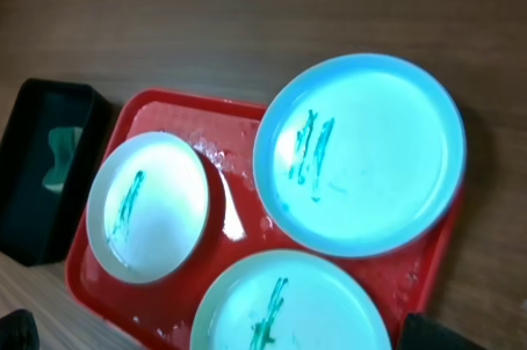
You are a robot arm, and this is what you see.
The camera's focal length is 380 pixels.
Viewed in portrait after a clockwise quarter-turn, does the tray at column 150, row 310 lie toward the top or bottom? top
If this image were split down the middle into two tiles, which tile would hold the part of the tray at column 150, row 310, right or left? left
